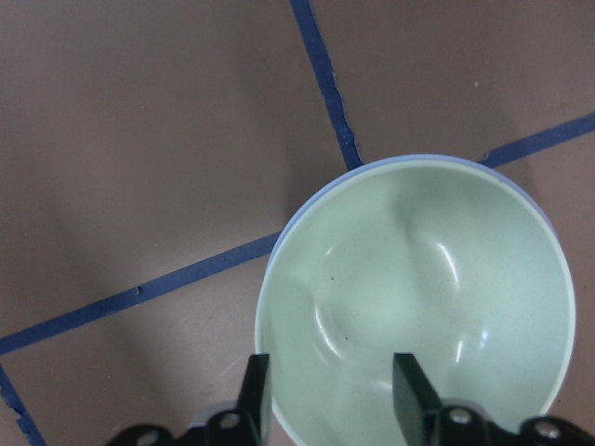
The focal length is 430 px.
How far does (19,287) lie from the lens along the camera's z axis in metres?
0.25

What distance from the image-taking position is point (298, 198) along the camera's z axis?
0.792 ft

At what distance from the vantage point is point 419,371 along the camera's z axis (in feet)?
0.46

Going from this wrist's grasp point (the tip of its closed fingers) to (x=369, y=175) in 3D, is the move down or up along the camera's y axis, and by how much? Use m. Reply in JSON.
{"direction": "up", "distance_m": 0.079}

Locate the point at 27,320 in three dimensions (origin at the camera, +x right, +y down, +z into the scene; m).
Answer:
(-0.159, 0.057, 0.251)

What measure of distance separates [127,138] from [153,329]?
0.362ft

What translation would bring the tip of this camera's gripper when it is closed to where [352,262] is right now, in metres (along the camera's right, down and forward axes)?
(0.017, -0.036, 0.076)

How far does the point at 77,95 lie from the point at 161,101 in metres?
0.04

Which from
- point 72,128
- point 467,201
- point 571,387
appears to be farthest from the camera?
point 571,387

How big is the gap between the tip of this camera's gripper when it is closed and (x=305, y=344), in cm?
6.0

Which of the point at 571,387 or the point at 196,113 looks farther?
the point at 571,387

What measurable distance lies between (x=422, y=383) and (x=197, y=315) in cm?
15.6

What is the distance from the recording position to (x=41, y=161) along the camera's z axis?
0.766ft

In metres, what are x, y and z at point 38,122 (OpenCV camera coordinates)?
(-0.139, -0.054, 0.229)

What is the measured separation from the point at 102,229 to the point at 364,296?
0.15m

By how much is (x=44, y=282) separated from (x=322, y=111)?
18.5cm

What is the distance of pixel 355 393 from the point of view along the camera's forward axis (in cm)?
22.8

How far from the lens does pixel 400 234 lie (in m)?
0.24

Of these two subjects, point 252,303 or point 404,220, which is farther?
point 252,303

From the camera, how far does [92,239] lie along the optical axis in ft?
0.80

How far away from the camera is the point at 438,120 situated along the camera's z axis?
235 mm

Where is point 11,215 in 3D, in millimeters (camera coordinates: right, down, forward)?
(-160, -4, 239)

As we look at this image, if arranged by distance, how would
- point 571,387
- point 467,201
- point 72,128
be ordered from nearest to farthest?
point 467,201, point 72,128, point 571,387

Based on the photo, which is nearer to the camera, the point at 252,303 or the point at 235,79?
the point at 235,79

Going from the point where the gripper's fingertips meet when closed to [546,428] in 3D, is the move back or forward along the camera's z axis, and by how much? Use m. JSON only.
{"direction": "back", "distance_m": 0.059}

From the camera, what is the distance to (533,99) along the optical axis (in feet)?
0.77

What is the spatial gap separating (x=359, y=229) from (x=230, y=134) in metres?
0.09
